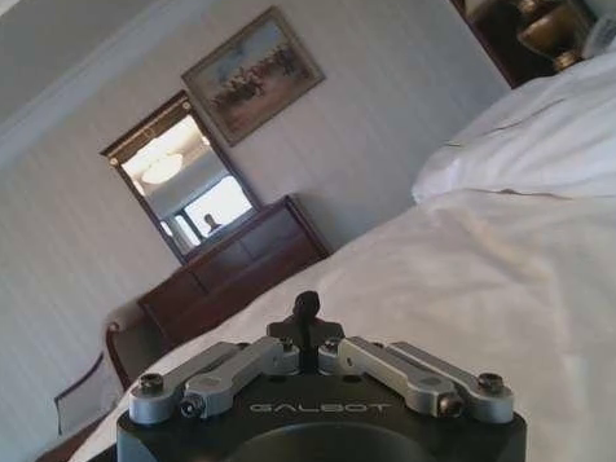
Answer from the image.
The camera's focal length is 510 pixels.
Query: If I'm looking through this camera, how far away is the surface at (335, 215) (meters)? A rough figure will do. Answer in JSON.
Result: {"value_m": 3.5}
Query: Along the viewing direction, how far away is the surface at (580, 188) (meters)? A rough figure will do. Answer in JSON.
Result: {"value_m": 0.6}
Query: Is the surface at (598, 405) further away from the camera than the surface at (370, 306)? Answer in JSON.
Result: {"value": false}
Query: Distance, the surface at (144, 89) to the surface at (335, 215) (meters)? A rough figure will do. Answer in JSON.
Result: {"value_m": 1.6}
Query: need distance the surface at (18, 451) to the surface at (370, 306)
Answer in meters. A rough figure will do. Answer in JSON.
Result: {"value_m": 4.1}
